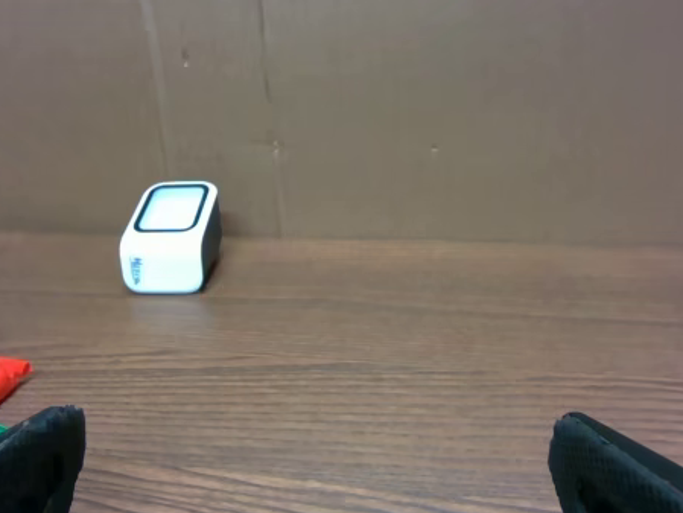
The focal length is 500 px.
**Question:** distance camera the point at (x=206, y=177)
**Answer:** 63.0 centimetres or so.

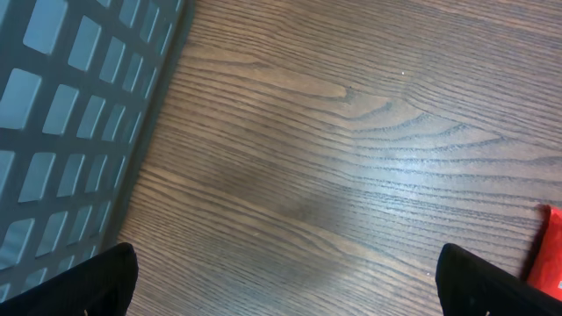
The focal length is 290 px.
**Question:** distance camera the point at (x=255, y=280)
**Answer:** 24.9 centimetres or so.

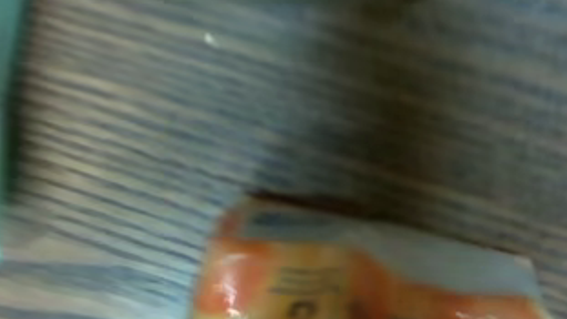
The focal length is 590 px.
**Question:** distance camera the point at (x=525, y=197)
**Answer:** 9.9 centimetres or so.

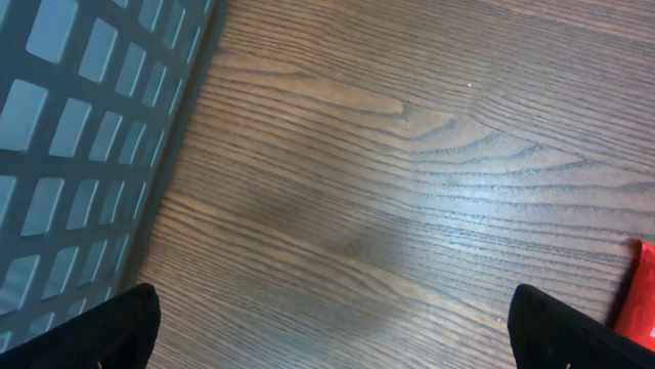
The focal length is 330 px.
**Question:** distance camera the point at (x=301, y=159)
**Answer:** 25.6 centimetres or so.

